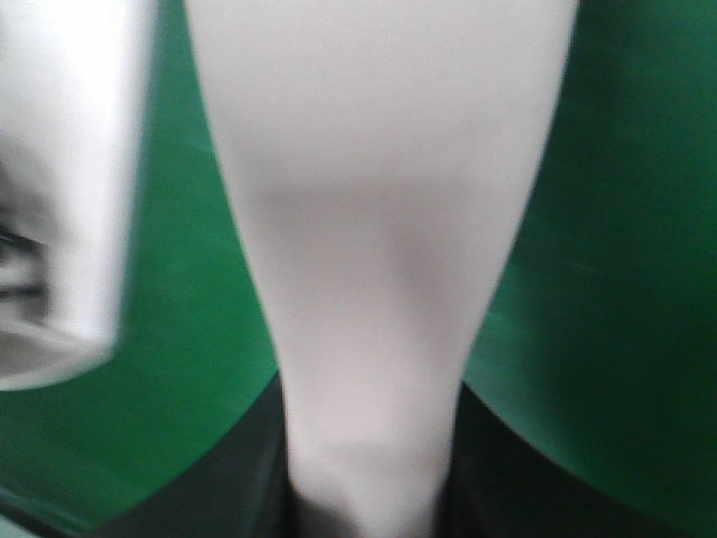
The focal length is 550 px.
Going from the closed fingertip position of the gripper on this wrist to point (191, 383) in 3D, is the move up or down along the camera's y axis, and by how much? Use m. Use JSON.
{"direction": "down", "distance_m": 0.029}

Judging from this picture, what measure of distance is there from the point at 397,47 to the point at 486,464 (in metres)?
0.056

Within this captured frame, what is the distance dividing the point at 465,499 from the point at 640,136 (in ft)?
0.554

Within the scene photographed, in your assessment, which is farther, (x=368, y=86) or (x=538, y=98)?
(x=538, y=98)

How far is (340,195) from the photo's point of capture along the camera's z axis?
0.258ft

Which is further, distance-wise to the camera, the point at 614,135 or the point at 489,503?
the point at 614,135

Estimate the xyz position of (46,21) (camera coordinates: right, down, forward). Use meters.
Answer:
(-0.120, -0.087, 0.211)

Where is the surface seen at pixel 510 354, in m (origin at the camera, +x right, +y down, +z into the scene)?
(0.059, 0.041, 0.220)

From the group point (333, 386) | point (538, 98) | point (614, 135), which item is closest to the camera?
point (333, 386)

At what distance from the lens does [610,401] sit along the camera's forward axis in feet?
0.718

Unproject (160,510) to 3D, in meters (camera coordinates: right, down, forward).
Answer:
(-0.024, 0.030, 0.065)

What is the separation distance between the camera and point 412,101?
0.076 metres

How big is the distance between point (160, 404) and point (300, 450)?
193mm

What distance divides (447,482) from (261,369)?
0.174 meters

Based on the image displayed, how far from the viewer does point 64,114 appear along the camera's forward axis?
0.218 meters

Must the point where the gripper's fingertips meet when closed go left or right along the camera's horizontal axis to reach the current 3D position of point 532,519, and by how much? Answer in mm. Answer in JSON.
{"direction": "right", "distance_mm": 18}

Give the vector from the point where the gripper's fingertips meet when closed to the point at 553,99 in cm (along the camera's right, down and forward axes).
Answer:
(5.8, -7.6, 4.7)

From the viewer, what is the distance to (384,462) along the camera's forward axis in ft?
0.288

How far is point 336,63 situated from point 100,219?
7.10 inches

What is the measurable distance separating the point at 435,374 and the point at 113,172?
181 millimetres

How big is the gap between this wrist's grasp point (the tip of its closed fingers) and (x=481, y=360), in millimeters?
113

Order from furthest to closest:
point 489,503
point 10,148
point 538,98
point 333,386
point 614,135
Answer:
point 10,148 > point 614,135 > point 538,98 > point 333,386 > point 489,503

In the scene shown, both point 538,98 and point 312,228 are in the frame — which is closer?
point 312,228

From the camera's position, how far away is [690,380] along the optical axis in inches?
8.37

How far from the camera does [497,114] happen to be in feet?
0.282

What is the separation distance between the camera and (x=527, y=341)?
21.8 centimetres

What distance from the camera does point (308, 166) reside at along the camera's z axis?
0.081 metres
